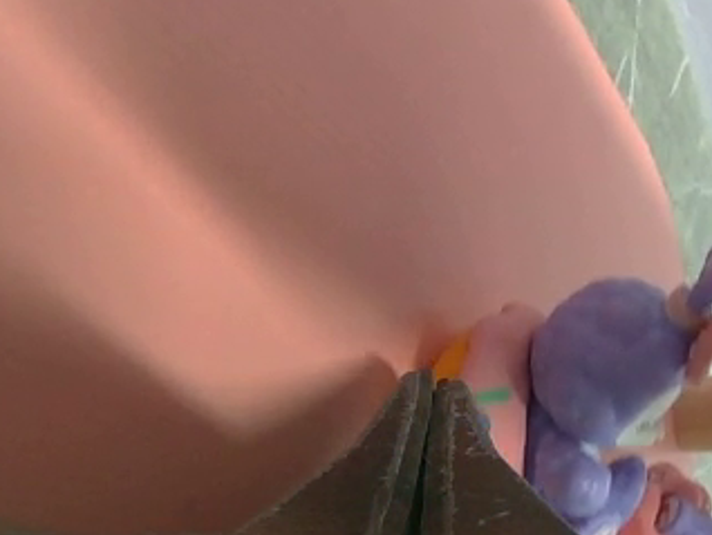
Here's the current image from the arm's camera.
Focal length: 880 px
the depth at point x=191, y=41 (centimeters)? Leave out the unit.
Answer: 13
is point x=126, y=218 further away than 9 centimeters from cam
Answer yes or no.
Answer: yes
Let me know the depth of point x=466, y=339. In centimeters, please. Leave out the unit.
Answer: 17
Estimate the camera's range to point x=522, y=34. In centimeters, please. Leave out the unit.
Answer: 23
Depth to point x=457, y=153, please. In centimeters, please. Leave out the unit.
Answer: 19
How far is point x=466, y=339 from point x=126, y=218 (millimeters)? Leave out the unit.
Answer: 80
